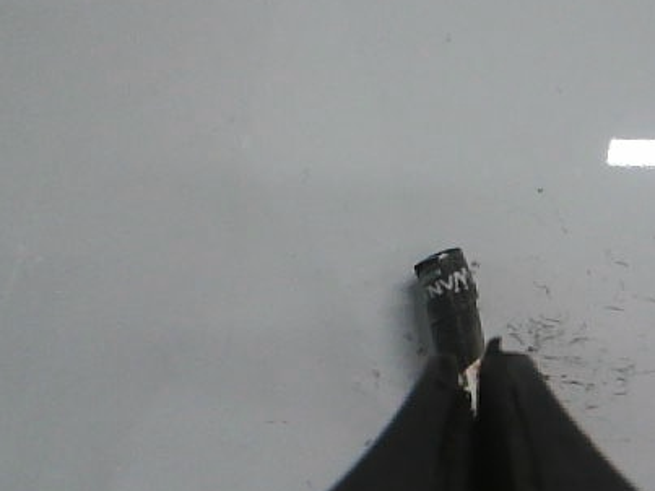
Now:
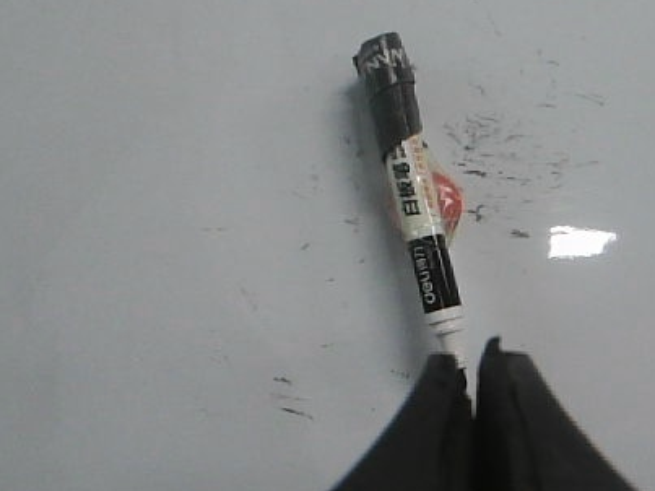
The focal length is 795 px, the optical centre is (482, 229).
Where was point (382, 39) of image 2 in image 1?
[444, 257]
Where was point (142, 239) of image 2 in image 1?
[210, 428]
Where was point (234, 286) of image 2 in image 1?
[299, 477]
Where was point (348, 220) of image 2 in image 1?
hidden
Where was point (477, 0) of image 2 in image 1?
[543, 195]
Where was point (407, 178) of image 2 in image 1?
hidden
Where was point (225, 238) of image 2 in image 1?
[289, 430]
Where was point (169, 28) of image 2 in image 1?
[230, 218]
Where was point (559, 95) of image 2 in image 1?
[628, 297]
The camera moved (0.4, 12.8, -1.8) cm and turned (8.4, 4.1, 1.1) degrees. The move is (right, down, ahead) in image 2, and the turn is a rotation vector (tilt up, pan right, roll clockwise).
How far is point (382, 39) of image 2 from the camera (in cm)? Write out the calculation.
In image 1: (444, 257)
Lens distortion: small
With the camera's turn undone = (444, 257) rotated by (-8.4, -4.1, -1.1) degrees = (387, 377)
Disparity in y = 377 − 39 = 338 px
Pixels from centre = 377 − 229 = 148 px
Depth = (focal length × move down − pixels from centre × move ahead) ÷ disparity = (795 × 12.8 − 148 × (-1.8)) ÷ 338 = (10176 − (-266.4)) ÷ 338 = 10442.4 ÷ 338 = 30.9 cm
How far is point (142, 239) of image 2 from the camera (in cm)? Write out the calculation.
In image 1: (210, 428)
Lens distortion: small
With the camera's turn undone = (210, 428) rotated by (-8.4, -4.1, -1.1) degrees = (134, 572)
Disparity in y = 572 − 239 = 333 px
Pixels from centre = 572 − 229 = 343 px
Depth = (focal length × move down − pixels from centre × move ahead) ÷ disparity = (795 × 12.8 − 343 × (-1.8)) ÷ 333 = (10176 − (-617.4)) ÷ 333 = 10793.4 ÷ 333 = 32.4 cm
